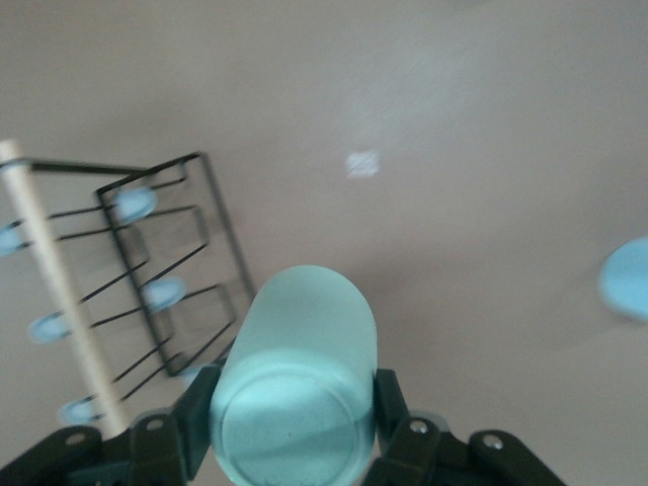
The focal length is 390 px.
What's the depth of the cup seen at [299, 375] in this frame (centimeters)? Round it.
12
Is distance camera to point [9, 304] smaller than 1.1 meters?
yes
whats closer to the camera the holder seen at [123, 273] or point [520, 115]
point [520, 115]
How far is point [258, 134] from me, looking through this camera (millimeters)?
405
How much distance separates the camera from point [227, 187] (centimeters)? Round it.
42
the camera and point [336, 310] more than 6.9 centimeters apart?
yes
